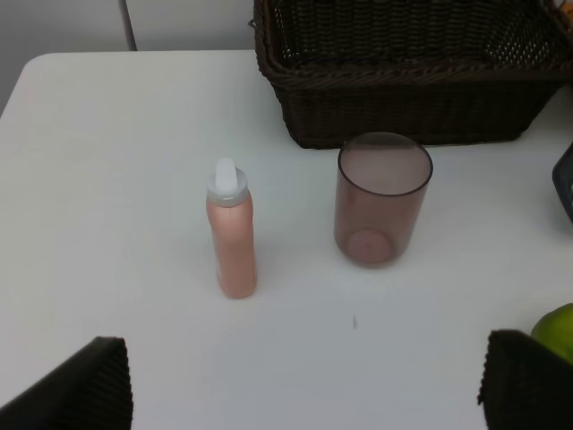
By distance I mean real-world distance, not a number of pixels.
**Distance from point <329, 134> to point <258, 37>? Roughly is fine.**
11 cm.

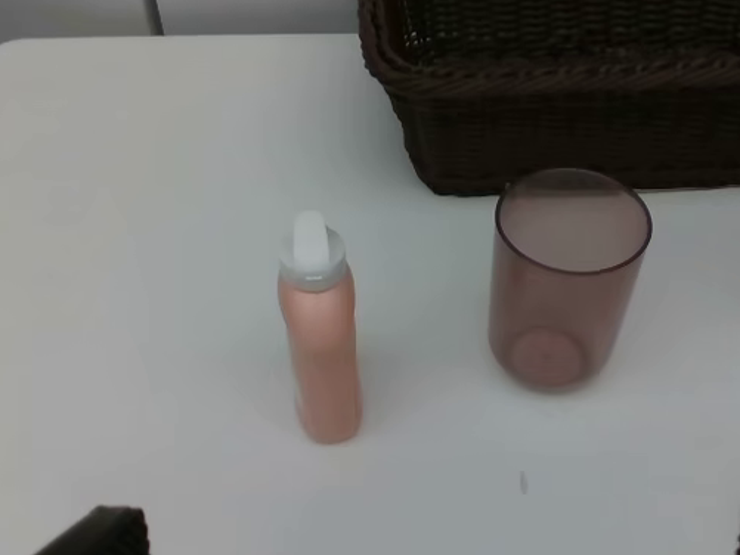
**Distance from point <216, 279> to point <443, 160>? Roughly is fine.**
15 cm.

